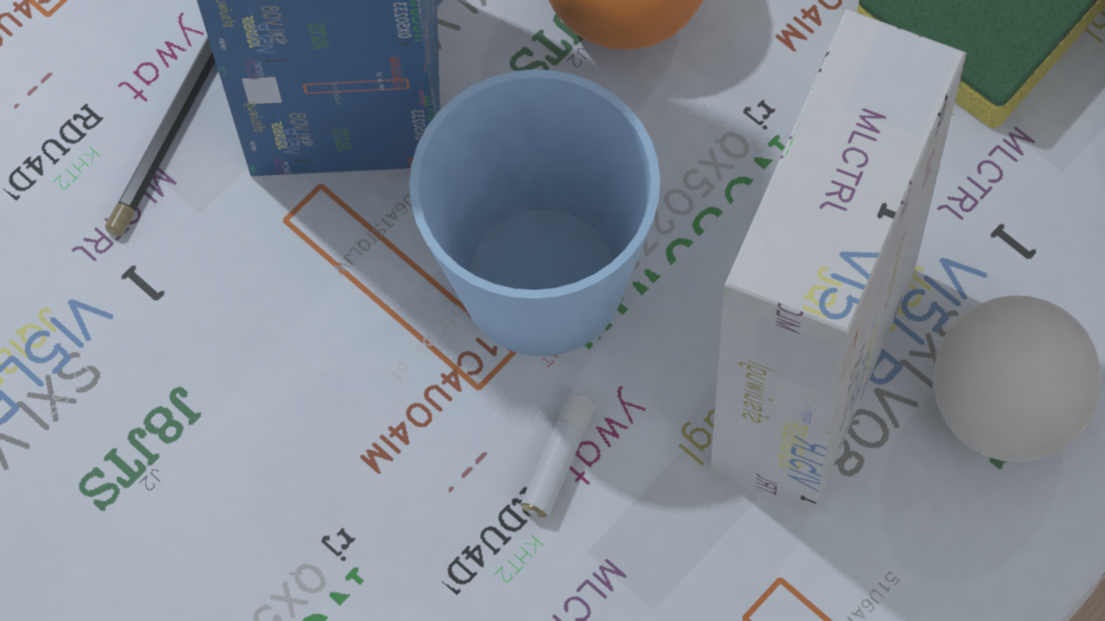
Tell me the distance from the viewpoint to the ball seen at (1017, 378).
A) 66.7 cm B) 46.8 cm C) 95.0 cm D) 32.9 cm
C)
Does the box seen at (830, 256) appear closer to the camera than the cup seen at (536, 205) in this picture?
A) No B) Yes
B)
how far is the ball seen at (1017, 378) from the spot at pixel (190, 9) in real life
A) 34.1 cm B) 16.6 cm
A)
distance from camera to the spot at pixel (190, 9)?
A) 107.1 cm B) 51.2 cm
A)
